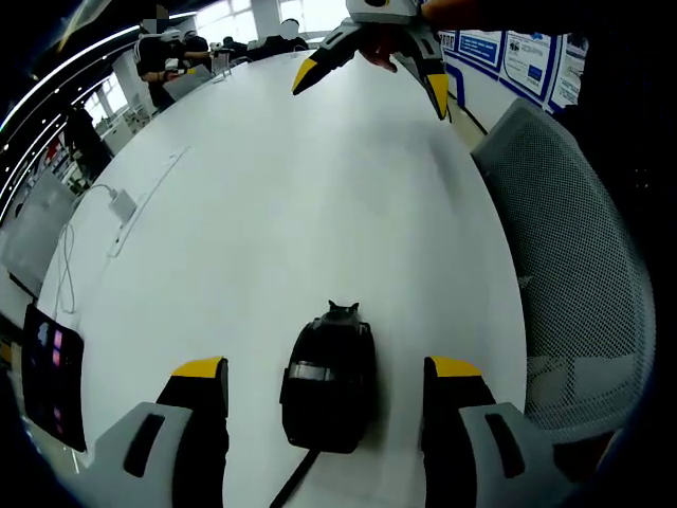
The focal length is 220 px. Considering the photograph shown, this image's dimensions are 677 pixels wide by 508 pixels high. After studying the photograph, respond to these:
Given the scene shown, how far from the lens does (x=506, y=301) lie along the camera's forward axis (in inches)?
7.33

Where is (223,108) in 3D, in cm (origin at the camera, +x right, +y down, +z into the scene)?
(-33.4, -45.8, 51.2)

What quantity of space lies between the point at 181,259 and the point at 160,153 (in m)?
0.432

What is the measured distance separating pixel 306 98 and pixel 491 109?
8.305 feet

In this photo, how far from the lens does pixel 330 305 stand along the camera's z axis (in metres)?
0.196

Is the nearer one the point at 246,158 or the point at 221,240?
the point at 221,240

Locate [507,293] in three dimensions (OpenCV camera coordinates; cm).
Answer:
(19.4, 4.0, 19.0)

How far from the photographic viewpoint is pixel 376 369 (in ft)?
0.554

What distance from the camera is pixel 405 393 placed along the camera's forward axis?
15.6cm

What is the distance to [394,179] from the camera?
0.279 m

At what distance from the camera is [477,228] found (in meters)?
0.234

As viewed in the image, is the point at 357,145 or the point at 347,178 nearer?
the point at 347,178

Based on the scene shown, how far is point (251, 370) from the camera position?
0.170m

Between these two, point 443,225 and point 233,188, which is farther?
point 233,188

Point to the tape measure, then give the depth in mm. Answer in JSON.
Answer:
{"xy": [325, 395], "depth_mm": 86}

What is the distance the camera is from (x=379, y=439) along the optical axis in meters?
0.137

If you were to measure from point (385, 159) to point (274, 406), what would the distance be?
335 millimetres

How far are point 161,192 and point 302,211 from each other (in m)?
0.303
